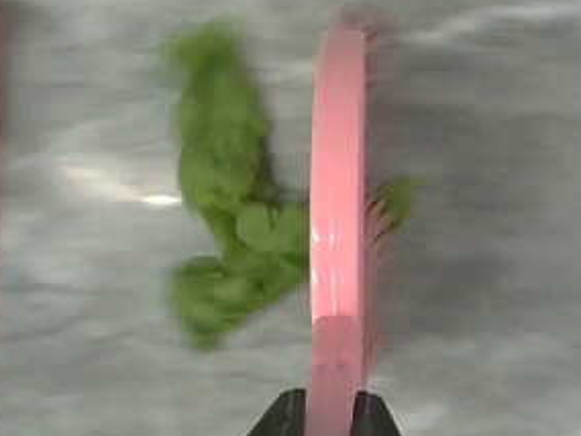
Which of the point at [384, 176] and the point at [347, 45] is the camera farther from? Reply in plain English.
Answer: Of the point at [384, 176] and the point at [347, 45], the more distant from the viewpoint is the point at [384, 176].
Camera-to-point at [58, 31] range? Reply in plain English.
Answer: Relative to the camera, the point at [58, 31] sits at a depth of 267 mm.
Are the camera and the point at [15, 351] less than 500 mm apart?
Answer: Yep.
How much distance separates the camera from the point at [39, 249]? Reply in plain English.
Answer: From the viewpoint of this photo, the point at [39, 249] is 291 mm away.
